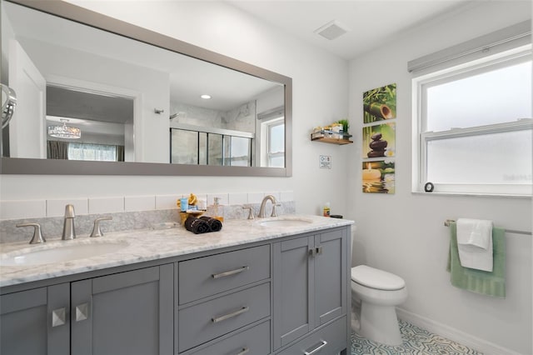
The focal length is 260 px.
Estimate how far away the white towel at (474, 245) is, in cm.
174.5
